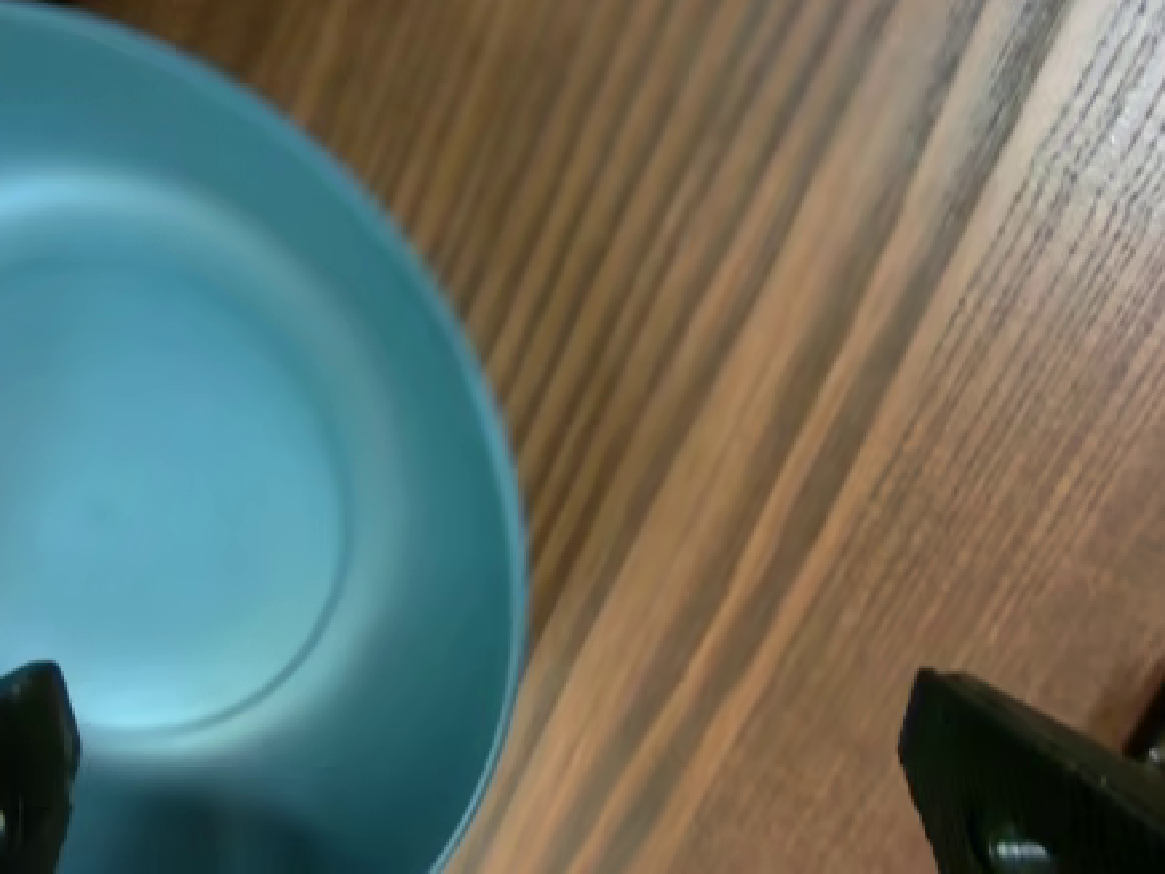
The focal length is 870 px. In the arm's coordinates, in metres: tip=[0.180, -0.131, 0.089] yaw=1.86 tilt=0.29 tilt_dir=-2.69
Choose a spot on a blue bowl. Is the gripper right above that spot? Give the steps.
Blue bowl: pixel (81, 431)
Where the gripper would land: (534, 481)
Gap right in the picture ≈ -0.104 m
Gap up in the picture ≈ 0.009 m
Picture right, in the arm's axes = (cos(yaw), sin(yaw)) = (cos(1.86), sin(1.86)) = (-0.285, 0.958)
Picture up, in the arm's axes = (-sin(yaw), cos(yaw)) = (-0.958, -0.285)
Move = gap right · picture right + gap up · picture up = -0.104 · (-0.285, 0.958) + 0.009 · (-0.958, -0.285) = (0.021, -0.102) m
New position = tip + move = (0.180, -0.131) + (0.021, -0.102) = (0.201, -0.233) m
Length of the move = √(0.021² + (-0.102)²) = 0.104 m
Lined up (within 0.02 m)? 0.104 ≥ 0.02, so no
